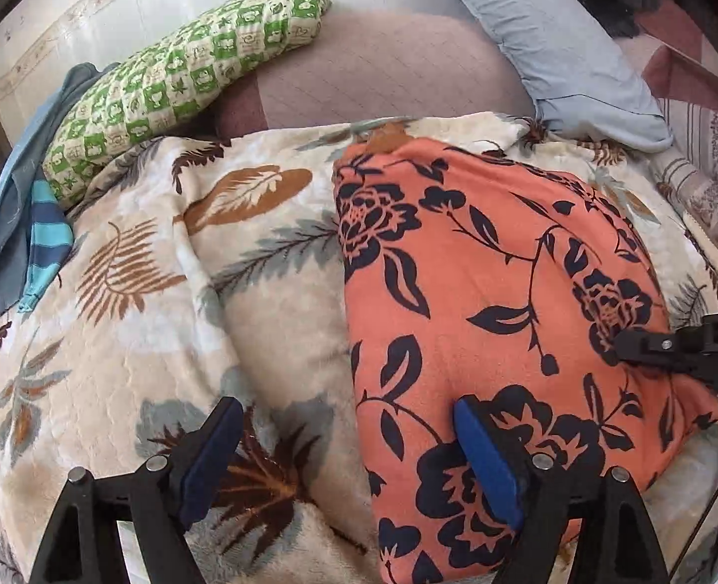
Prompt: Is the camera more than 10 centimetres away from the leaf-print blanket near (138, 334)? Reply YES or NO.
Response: YES

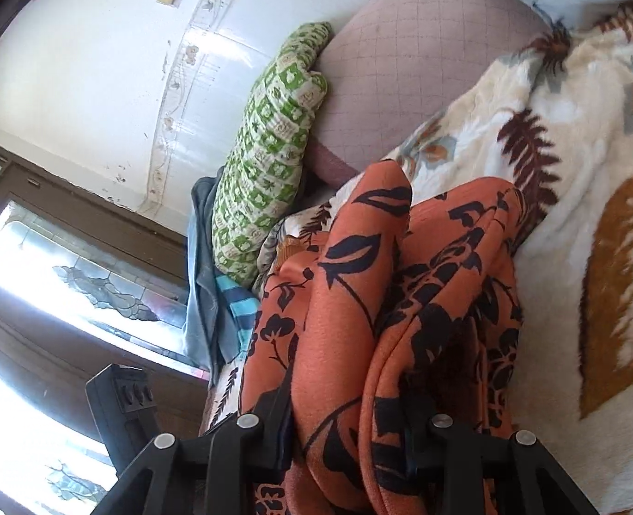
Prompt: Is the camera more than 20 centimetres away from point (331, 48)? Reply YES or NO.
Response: YES

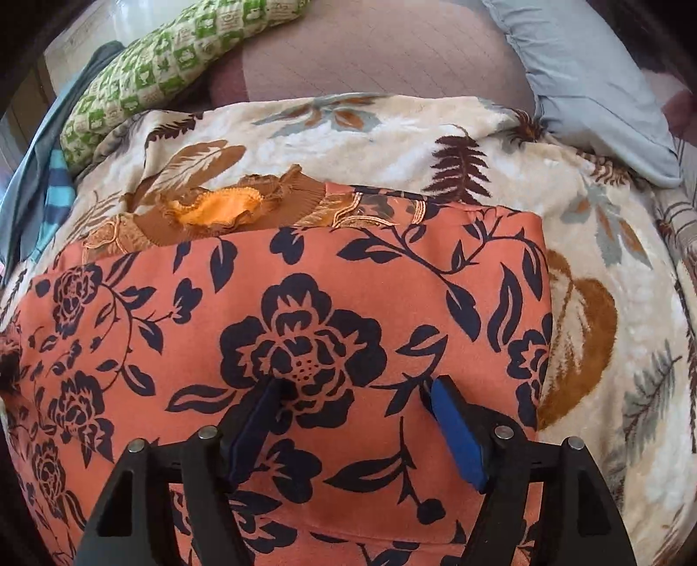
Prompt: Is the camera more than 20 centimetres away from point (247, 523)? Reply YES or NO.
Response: NO

